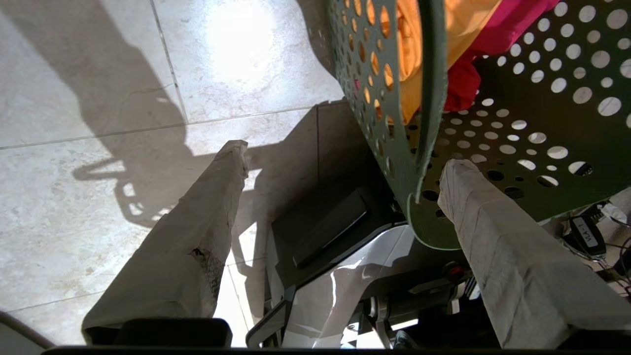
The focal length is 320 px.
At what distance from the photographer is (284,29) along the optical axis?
47.0cm

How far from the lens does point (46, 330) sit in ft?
1.88

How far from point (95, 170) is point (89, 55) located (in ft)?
0.54

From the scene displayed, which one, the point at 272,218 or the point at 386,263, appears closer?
the point at 386,263

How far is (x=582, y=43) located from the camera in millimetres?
331

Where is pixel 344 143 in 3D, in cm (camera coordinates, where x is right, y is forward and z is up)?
(5.5, 59.2, 6.6)

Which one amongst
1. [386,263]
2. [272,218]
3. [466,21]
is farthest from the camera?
[272,218]

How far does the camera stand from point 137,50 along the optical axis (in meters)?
0.42

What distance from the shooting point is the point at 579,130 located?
1.126ft

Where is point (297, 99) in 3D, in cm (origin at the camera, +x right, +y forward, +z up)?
(-2.8, 52.5, 13.1)

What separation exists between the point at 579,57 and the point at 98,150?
62.0 cm

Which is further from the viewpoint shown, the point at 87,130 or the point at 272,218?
the point at 272,218

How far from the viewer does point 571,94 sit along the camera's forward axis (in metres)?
0.35

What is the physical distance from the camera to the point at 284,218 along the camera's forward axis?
59.5 centimetres

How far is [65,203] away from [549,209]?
638 millimetres

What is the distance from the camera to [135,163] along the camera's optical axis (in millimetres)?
490

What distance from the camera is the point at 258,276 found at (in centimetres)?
73.2

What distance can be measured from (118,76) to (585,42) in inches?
22.01

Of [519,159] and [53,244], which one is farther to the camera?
[53,244]

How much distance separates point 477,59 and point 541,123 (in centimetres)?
13.1

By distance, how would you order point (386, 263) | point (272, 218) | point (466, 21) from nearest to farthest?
point (466, 21), point (386, 263), point (272, 218)

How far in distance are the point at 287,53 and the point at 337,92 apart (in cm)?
10.7

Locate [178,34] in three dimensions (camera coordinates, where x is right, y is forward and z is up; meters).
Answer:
(-0.185, 0.432, 0.197)
